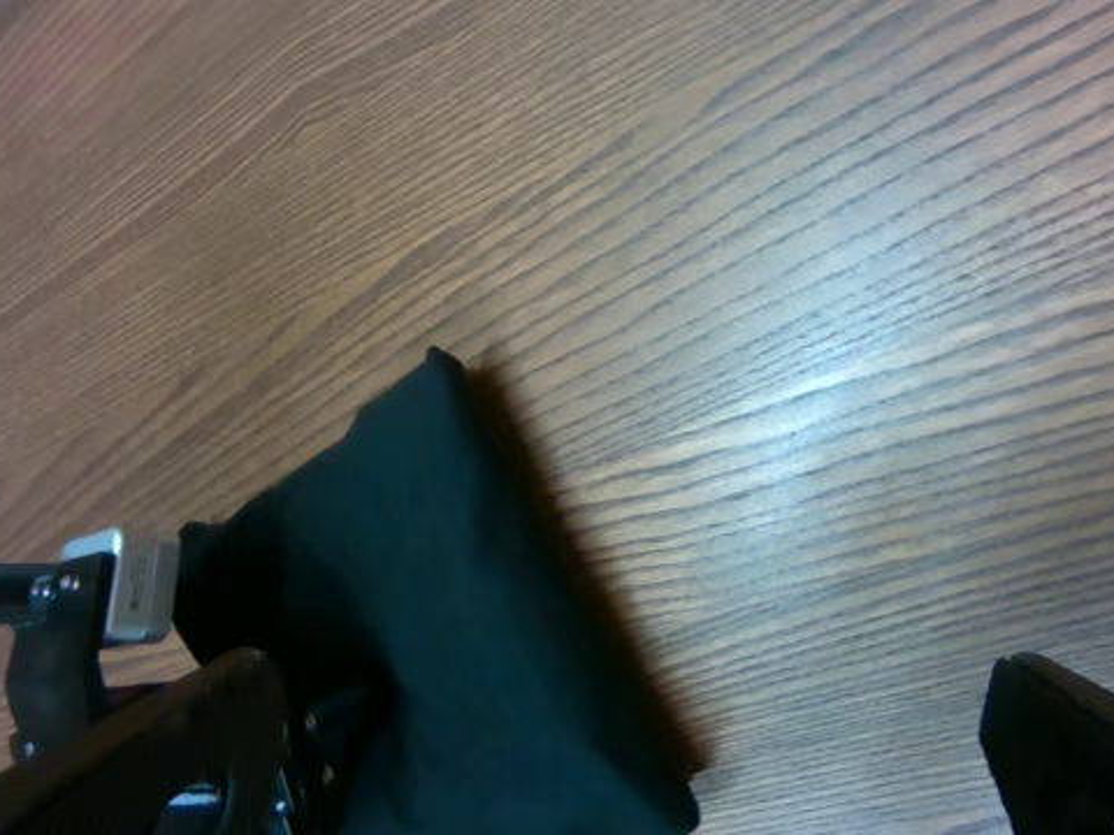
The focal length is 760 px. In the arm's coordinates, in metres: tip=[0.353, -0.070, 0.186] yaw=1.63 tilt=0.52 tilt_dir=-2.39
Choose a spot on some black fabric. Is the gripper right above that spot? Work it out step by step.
Black fabric: pixel (379, 571)
Spot straight below the gripper: (821, 492)
Gap right in the picture ≈ -0.182 m
Gap up in the picture ≈ -0.040 m
Picture right, in the arm's axes = (cos(yaw), sin(yaw)) = (cos(1.63), sin(1.63)) = (-0.059, 0.998)
Picture up, in the arm's axes = (-sin(yaw), cos(yaw)) = (-0.998, -0.059)
Move = gap right × picture right + gap up × picture up = -0.182 × (-0.059, 0.998) + (-0.040) × (-0.998, -0.059) = (0.051, -0.179) m
Target = tip + move = (0.353, -0.070) + (0.051, -0.179) = (0.404, -0.249) m
Distance to move = √(0.051² + (-0.179)²) = 0.186 m
Lined up (within 0.02 m)? 0.186 ≥ 0.02, so no
